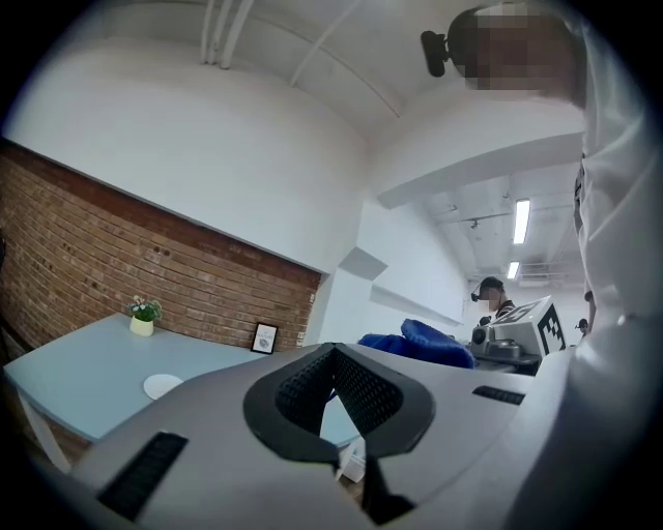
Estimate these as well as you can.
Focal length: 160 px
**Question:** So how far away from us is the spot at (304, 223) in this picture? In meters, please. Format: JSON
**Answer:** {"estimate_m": 1.063}

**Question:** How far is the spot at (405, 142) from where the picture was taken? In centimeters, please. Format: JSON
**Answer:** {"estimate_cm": 109.5}

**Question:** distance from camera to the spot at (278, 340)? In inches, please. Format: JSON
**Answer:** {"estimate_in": 41.2}

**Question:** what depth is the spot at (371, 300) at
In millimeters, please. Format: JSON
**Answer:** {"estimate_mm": 1611}

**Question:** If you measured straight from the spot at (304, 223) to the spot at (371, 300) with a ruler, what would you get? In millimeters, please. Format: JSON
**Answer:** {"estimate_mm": 1062}

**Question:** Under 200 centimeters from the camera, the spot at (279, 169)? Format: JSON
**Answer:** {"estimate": true}

